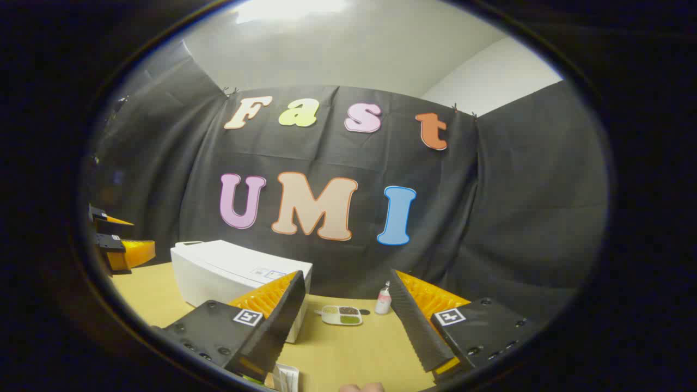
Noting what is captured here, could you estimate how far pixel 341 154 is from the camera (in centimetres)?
79.9

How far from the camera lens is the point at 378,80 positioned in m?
1.323

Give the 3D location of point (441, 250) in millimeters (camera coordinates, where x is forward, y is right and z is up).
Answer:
(784, 481, -296)

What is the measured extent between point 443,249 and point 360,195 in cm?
54.6

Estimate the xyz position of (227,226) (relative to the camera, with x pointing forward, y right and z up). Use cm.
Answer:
(73.2, -63.7, -15.6)

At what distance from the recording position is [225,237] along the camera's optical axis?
0.726 m

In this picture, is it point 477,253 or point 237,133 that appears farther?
point 237,133

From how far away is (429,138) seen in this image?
0.807 m

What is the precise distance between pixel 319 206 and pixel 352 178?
0.681ft

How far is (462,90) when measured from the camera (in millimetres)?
872

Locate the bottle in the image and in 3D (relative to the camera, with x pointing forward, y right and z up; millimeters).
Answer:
[384, 299], at (617, 150, -478)

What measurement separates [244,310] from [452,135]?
1.108 metres

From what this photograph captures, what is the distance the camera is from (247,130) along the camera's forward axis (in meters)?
0.763

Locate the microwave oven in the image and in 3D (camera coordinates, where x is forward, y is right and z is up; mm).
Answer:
(234,272), at (356, -313, -222)

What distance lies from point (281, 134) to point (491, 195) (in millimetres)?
1116

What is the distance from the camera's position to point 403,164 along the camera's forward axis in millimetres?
803

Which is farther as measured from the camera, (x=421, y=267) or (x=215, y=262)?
(x=421, y=267)

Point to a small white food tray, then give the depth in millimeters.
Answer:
(342,314), 583 millimeters

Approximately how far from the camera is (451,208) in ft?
2.496

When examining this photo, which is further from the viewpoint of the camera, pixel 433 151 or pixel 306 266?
pixel 433 151
